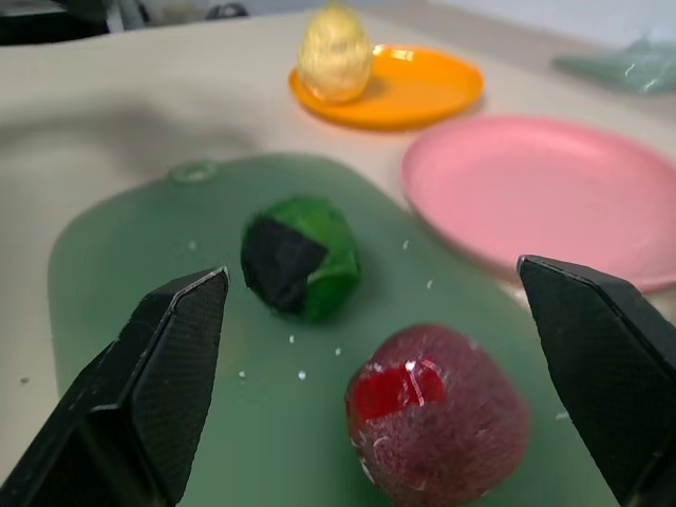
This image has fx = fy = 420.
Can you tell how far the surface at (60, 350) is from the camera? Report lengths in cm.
19.7 cm
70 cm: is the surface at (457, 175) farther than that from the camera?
no
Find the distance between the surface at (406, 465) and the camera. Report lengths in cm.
11.5 cm
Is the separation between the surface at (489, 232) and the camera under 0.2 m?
no
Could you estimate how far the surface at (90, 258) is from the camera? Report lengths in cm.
24.3 cm
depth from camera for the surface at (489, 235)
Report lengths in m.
0.254 m
